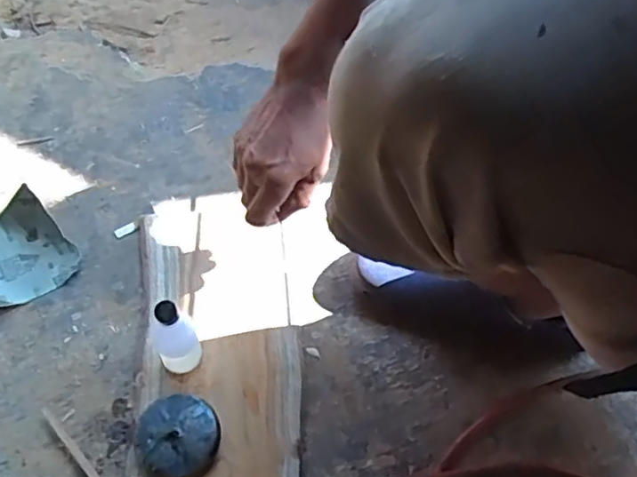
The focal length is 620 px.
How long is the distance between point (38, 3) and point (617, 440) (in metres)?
1.02

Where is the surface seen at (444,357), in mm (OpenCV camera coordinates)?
(132, 125, 650)

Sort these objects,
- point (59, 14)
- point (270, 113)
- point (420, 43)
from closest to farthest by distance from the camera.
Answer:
point (420, 43) → point (270, 113) → point (59, 14)

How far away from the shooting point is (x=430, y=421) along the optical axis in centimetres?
61.0

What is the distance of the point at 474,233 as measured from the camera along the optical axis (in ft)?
0.88

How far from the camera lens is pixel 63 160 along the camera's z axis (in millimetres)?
771

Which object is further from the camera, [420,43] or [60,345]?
[60,345]

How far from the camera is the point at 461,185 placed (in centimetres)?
25.2

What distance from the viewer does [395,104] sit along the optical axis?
251 millimetres

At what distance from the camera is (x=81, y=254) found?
68.9 centimetres

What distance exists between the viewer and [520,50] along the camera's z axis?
228mm

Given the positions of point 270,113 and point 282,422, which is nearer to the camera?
point 270,113

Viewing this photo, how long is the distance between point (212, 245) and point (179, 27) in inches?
18.67

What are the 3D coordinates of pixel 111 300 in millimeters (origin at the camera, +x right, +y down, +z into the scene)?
(-229, 69, 667)

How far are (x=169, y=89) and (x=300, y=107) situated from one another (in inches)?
14.86

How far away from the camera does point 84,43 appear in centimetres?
90.9

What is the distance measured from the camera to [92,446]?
58.2 centimetres

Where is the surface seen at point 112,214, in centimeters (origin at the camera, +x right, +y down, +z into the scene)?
(-24.5, -2.9, 72.4)

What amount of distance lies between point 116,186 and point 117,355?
221mm

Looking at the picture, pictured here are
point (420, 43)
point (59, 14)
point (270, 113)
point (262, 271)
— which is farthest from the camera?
point (59, 14)

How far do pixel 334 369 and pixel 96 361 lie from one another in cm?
24.9

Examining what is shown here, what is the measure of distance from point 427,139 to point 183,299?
468 millimetres

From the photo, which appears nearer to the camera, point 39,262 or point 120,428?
point 120,428
